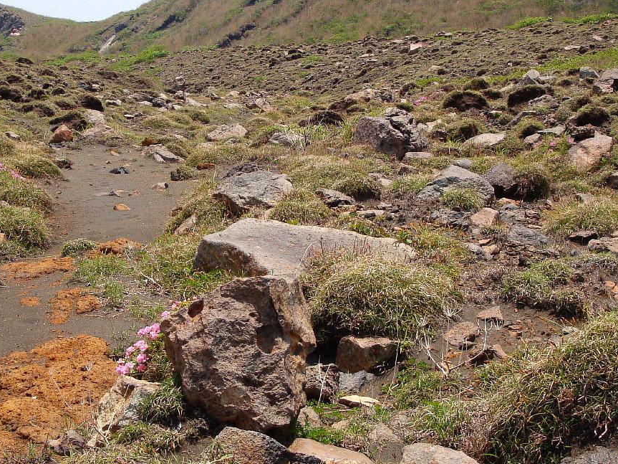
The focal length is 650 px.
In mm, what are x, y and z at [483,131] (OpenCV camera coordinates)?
(3624, -2101, 13716)

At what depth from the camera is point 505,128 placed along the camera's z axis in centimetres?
1378

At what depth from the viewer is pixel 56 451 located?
4.36 meters

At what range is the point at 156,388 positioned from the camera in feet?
15.2

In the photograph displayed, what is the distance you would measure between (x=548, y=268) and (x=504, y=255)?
0.79 meters

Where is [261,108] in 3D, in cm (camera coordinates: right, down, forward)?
(-180, -458, 2385)

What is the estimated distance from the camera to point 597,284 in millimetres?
5964

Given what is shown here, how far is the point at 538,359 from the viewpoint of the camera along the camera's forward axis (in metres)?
4.09

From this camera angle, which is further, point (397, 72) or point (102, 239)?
point (397, 72)

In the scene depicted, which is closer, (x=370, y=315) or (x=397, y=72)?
(x=370, y=315)

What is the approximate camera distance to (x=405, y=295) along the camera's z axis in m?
5.58

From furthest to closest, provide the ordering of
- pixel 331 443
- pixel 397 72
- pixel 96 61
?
pixel 96 61
pixel 397 72
pixel 331 443

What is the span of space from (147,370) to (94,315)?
6.40ft

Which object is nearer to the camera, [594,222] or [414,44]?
[594,222]

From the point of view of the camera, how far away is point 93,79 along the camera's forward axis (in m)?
28.0

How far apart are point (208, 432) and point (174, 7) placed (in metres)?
68.7

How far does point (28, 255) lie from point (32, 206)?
1.74 m

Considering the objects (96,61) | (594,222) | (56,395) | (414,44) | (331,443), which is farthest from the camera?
(96,61)

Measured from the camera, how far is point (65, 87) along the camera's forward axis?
76.7ft

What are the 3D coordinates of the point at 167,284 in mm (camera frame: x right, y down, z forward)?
(-1632, 597, 7338)

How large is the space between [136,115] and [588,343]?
19239mm

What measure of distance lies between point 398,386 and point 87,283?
4296 millimetres

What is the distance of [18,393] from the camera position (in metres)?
5.23
